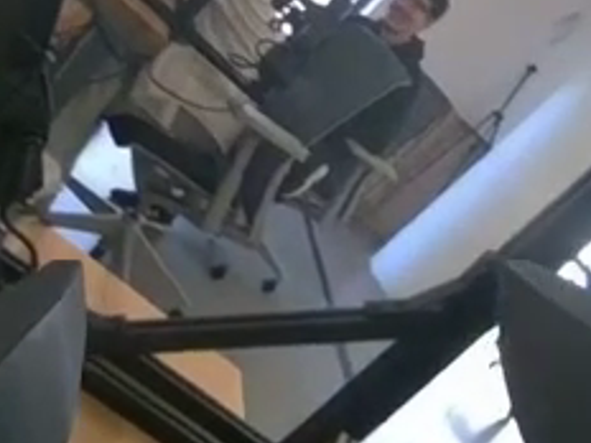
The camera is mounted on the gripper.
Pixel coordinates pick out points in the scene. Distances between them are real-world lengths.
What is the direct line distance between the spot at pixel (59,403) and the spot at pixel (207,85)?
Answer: 2.08 meters.
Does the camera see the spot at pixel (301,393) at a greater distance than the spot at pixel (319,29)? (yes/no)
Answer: Yes.
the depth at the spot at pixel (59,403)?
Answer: 0.09 meters.
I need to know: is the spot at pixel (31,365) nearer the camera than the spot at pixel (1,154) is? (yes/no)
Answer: Yes.
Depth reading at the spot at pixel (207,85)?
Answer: 2.12 meters.
